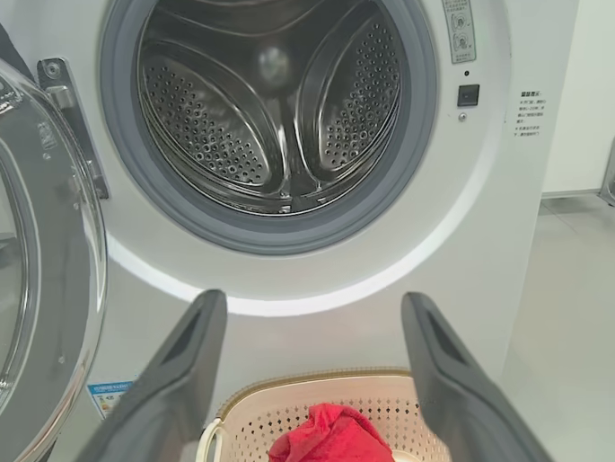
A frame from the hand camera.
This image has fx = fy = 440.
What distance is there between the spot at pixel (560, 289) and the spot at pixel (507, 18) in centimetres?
66 cm.
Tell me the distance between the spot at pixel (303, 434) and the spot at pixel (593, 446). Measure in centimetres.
43 cm.
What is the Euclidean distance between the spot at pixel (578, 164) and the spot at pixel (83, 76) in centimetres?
112 cm.
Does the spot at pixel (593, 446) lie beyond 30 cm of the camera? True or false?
True.
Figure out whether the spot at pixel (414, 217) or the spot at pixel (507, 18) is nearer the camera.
The spot at pixel (507, 18).
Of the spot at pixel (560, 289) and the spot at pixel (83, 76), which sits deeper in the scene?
The spot at pixel (560, 289).
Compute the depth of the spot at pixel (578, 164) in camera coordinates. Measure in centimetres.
109 cm.
